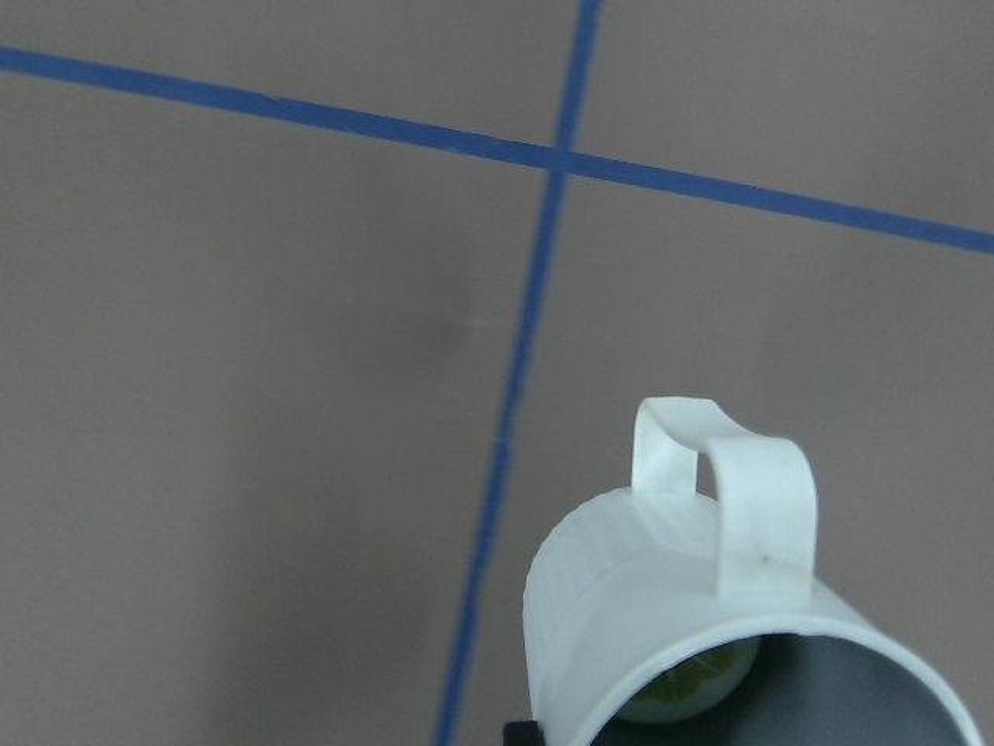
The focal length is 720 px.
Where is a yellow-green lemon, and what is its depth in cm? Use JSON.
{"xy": [691, 690], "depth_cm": 19.8}
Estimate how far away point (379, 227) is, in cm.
33.2
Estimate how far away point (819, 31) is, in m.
0.341
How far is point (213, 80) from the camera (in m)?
0.314
